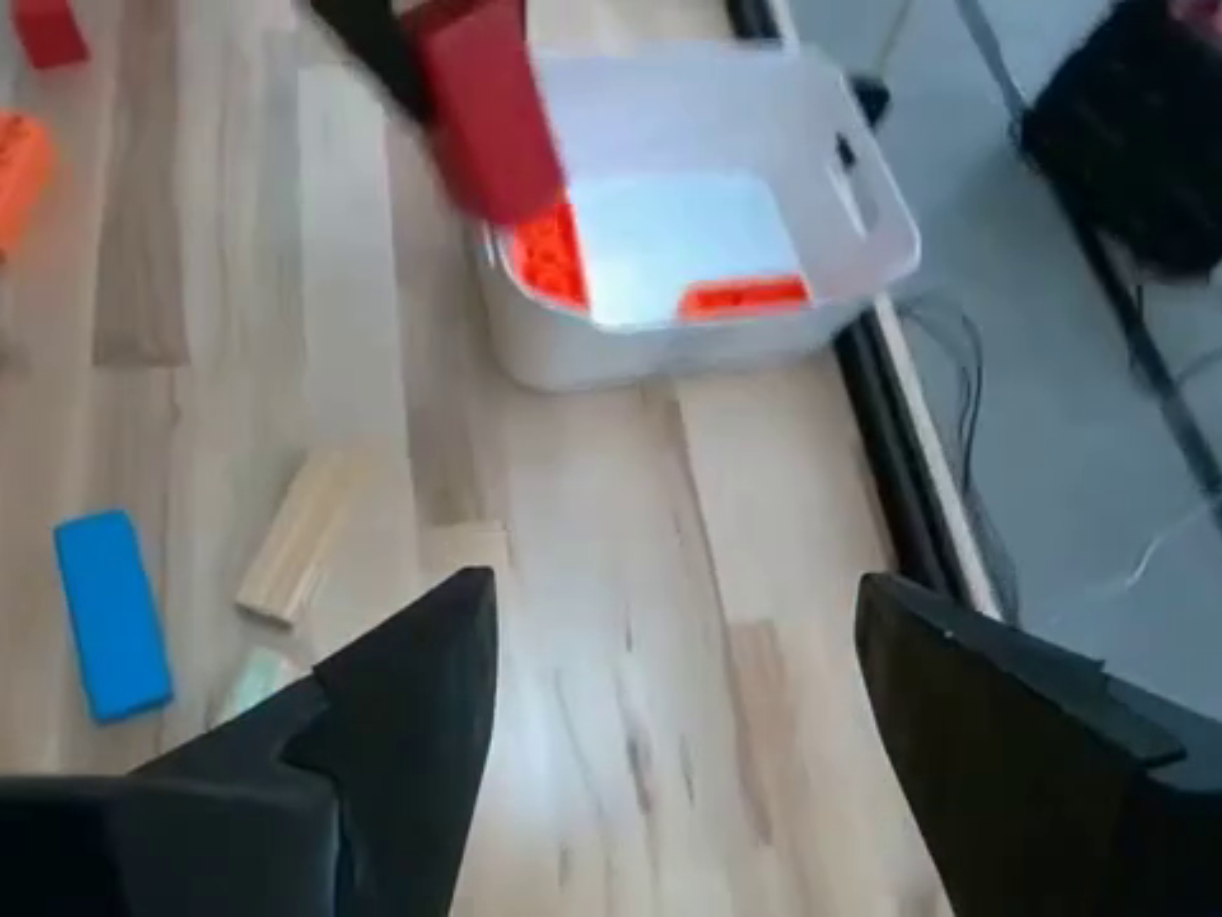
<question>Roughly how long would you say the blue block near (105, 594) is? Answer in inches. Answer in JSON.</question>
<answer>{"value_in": 3.1}</answer>
